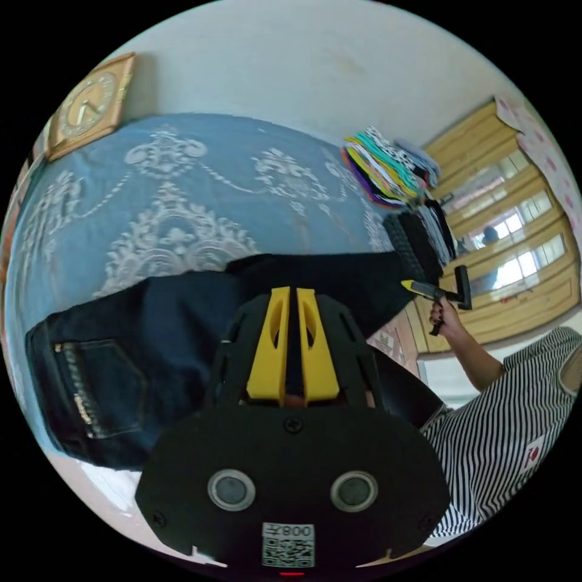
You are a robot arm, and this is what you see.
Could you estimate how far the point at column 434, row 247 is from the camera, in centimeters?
approx. 107.8 centimeters
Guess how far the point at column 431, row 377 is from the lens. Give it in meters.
approx. 2.058 meters
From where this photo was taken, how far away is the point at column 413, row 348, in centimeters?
approx. 219.4 centimeters
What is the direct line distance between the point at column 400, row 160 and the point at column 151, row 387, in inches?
approx. 57.1 inches
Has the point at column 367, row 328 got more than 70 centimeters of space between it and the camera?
no
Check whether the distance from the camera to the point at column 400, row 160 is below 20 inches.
no
